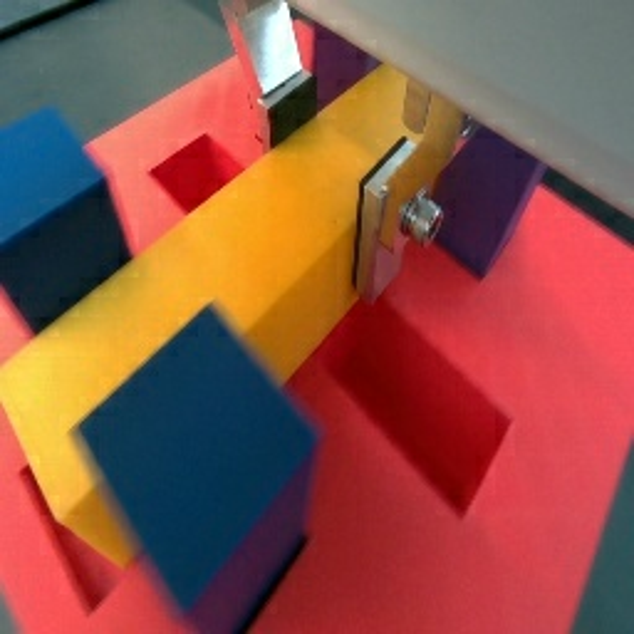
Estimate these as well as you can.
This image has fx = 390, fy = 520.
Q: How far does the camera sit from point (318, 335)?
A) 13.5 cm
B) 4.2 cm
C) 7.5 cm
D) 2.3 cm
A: A
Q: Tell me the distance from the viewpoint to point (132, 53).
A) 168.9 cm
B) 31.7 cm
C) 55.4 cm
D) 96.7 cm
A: B
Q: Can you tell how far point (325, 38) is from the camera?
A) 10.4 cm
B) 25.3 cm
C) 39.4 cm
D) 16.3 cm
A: D
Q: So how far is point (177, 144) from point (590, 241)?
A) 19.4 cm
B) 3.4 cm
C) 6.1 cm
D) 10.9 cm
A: A
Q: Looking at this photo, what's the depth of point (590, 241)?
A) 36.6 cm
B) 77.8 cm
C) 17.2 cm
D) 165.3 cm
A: C
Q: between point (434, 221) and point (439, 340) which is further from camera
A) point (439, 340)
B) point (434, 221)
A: A
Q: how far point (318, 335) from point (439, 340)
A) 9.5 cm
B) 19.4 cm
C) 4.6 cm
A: C
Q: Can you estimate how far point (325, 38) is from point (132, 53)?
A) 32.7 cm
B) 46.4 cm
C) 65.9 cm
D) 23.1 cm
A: D
